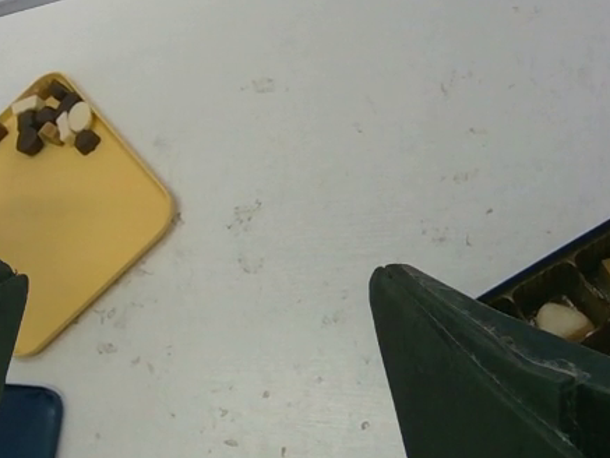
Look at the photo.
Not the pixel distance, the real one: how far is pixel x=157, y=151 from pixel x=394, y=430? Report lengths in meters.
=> 0.349 m.
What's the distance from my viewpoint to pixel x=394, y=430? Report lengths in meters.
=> 0.442 m.
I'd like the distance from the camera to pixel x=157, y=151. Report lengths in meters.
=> 0.610 m.
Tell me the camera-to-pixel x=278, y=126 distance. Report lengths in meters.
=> 0.579 m.
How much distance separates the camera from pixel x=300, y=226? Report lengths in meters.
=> 0.528 m.
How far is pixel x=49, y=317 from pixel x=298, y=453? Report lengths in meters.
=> 0.273 m.
